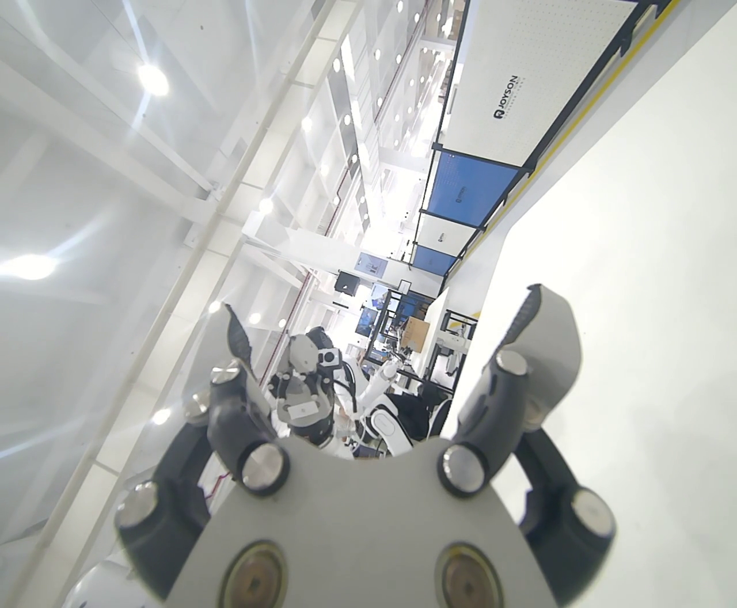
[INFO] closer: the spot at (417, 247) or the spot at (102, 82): the spot at (102, 82)
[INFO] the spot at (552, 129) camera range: 2.4 m
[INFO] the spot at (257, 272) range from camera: 4.2 m
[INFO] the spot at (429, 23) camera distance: 5.1 m
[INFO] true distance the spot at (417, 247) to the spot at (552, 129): 2.9 m
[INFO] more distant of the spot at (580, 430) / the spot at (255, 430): the spot at (580, 430)
